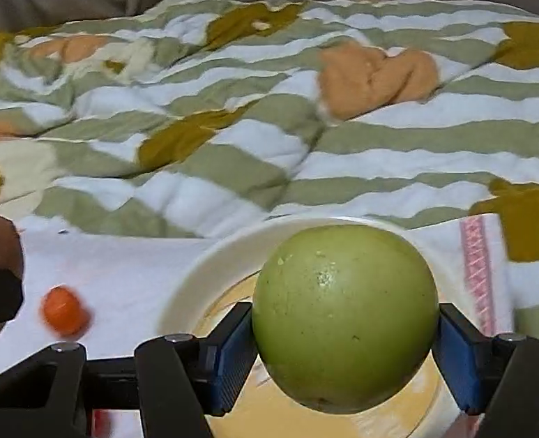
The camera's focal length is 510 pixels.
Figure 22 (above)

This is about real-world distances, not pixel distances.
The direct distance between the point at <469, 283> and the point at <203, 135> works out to 56.8 cm.
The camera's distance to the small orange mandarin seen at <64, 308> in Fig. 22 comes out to 35.9 cm.
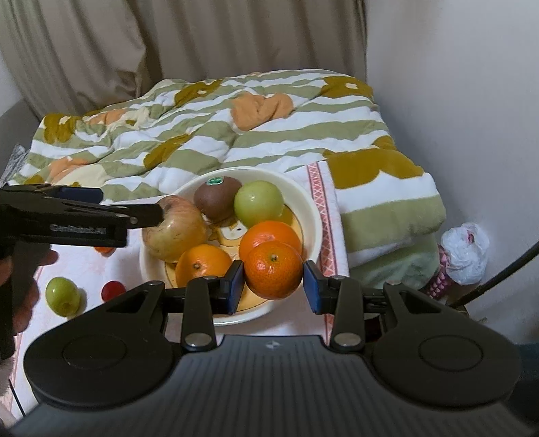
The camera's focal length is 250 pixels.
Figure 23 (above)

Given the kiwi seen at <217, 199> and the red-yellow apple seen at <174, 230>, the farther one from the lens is the kiwi.
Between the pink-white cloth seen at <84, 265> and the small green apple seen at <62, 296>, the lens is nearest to the small green apple.
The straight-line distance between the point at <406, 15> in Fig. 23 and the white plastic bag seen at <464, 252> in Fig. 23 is 76.1 cm.
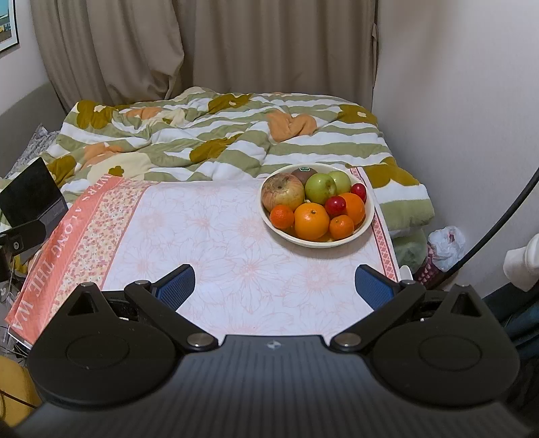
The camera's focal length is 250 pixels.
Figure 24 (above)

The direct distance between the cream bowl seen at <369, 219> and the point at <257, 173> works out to 51.4 cm.
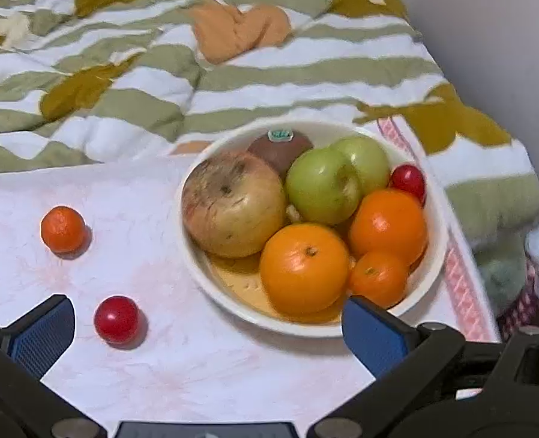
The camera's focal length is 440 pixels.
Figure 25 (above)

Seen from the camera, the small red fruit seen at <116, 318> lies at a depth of 27.1 cm.
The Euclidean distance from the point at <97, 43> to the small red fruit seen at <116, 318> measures 77.1 cm.
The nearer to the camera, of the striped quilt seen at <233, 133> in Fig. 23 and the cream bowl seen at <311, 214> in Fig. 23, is the cream bowl.
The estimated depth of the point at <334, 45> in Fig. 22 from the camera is 97.1 cm.
